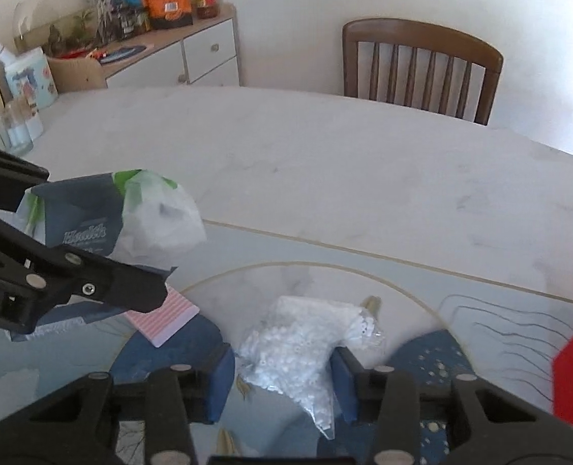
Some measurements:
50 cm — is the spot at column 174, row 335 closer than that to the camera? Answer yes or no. yes
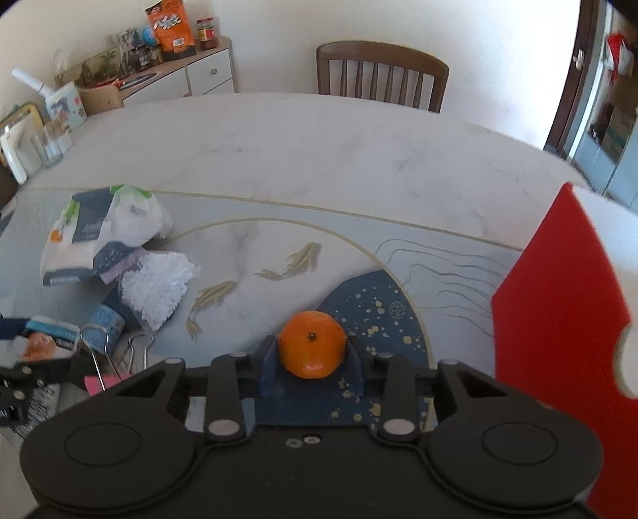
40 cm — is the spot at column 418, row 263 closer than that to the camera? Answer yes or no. yes
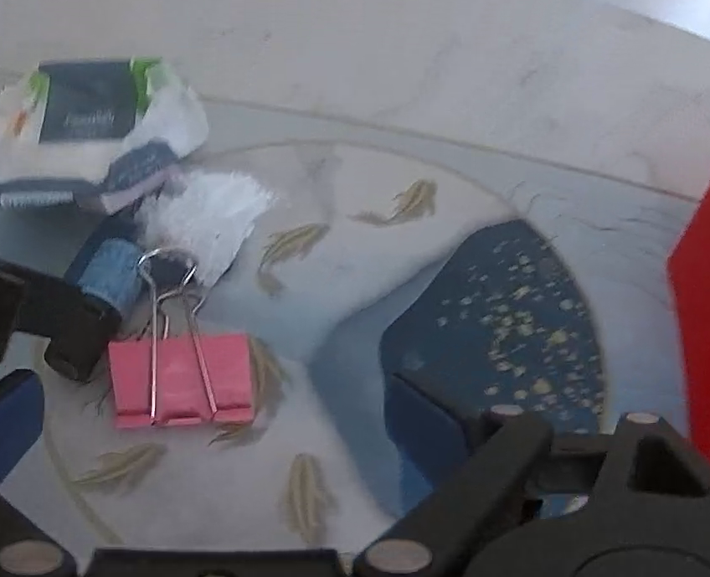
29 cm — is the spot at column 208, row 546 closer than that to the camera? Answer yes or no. yes
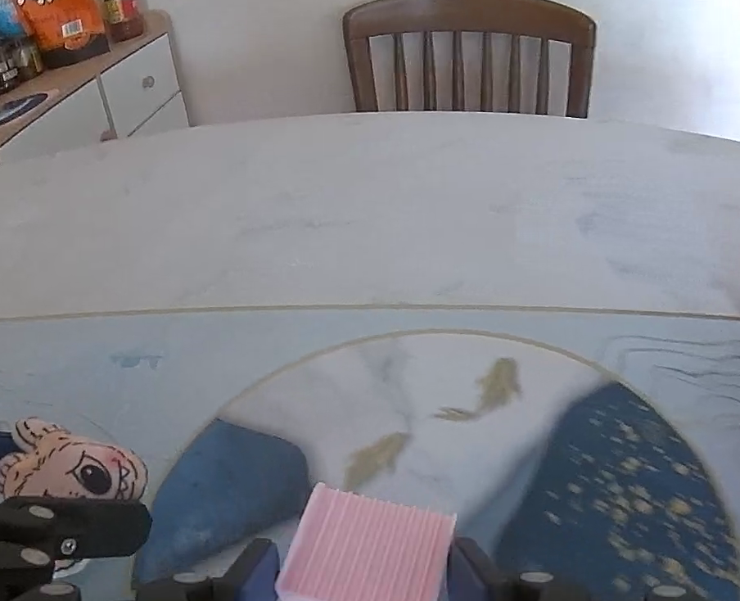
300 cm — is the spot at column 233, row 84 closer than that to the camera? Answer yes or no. yes
